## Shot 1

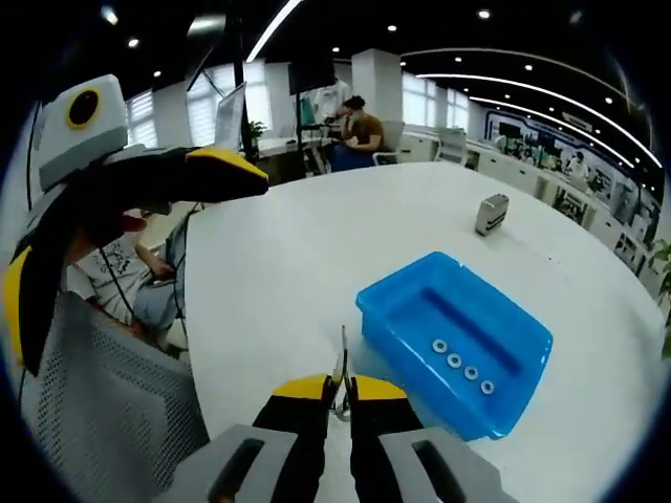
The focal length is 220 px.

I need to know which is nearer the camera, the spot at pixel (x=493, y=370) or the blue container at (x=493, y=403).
The blue container at (x=493, y=403)
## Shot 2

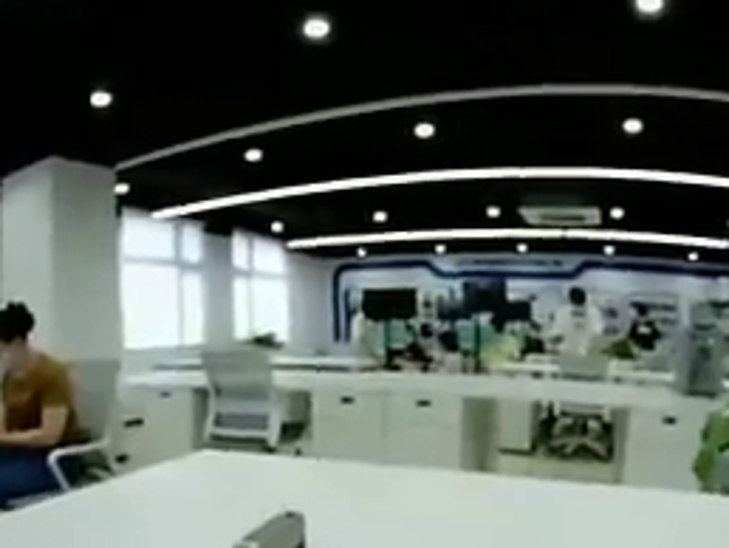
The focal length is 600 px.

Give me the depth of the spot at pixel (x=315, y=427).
2898 mm
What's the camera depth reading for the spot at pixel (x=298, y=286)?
5795 mm
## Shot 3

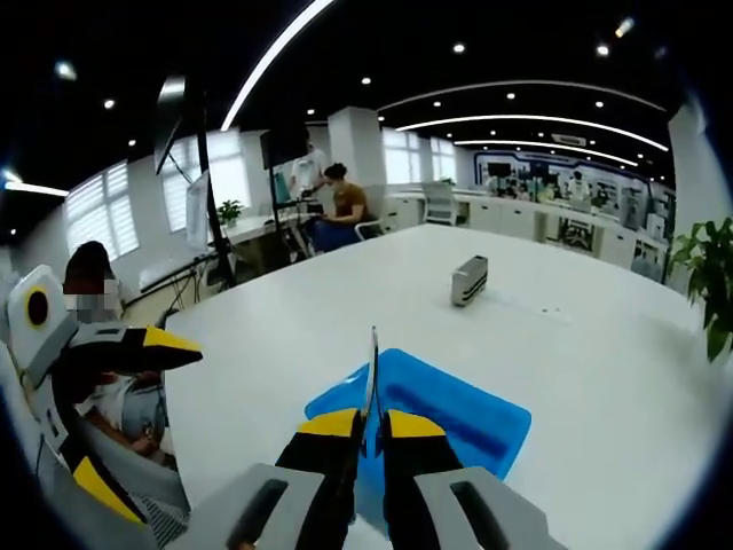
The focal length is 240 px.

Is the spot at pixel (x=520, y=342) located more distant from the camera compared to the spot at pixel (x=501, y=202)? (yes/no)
No
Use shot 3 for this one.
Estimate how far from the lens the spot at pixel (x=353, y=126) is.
3212 mm
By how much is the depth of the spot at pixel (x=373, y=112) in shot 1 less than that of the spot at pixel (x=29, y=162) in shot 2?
906 mm
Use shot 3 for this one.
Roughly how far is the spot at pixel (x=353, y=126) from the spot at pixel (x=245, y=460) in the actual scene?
4167 mm
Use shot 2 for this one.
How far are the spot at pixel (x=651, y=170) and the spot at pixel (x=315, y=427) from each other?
3476 mm
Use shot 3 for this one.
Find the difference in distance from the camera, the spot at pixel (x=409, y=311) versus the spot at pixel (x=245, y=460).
247 mm
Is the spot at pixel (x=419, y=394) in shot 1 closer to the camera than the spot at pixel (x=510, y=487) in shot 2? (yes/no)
Yes
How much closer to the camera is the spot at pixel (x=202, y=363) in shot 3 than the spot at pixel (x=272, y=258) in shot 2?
5423 mm
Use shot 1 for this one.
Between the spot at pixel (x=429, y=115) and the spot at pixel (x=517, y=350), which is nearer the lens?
The spot at pixel (x=517, y=350)
